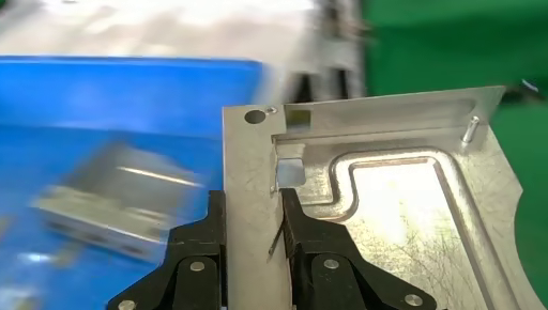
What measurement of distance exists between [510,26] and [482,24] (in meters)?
0.060

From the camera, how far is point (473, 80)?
50.20 inches

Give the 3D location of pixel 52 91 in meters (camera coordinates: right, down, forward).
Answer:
(-0.216, -0.063, 0.440)

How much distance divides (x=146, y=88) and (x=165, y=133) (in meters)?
0.047

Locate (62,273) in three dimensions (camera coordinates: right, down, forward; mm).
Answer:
(-149, 83, 309)

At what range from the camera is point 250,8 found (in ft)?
2.142

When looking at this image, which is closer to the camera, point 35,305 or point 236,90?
point 35,305

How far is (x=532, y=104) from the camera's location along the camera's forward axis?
808 mm

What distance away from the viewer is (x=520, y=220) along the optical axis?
2.014 ft

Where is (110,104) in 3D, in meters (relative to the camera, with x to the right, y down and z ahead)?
(-0.156, -0.048, 0.434)

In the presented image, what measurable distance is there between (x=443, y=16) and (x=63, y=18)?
889 millimetres

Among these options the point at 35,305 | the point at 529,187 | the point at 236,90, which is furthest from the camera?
the point at 529,187

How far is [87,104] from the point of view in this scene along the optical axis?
1.443 feet

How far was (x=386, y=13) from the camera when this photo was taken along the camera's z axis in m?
1.243

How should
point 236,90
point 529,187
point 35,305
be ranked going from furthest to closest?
point 529,187, point 236,90, point 35,305

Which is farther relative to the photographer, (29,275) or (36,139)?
(36,139)

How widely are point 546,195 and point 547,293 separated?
162 millimetres

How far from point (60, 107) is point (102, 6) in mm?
360

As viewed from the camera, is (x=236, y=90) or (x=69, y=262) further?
(x=236, y=90)

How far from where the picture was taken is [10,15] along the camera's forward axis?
0.744 metres

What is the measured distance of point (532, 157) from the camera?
70.3cm

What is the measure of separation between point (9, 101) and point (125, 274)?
0.270 m

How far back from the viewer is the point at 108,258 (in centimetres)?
31.8
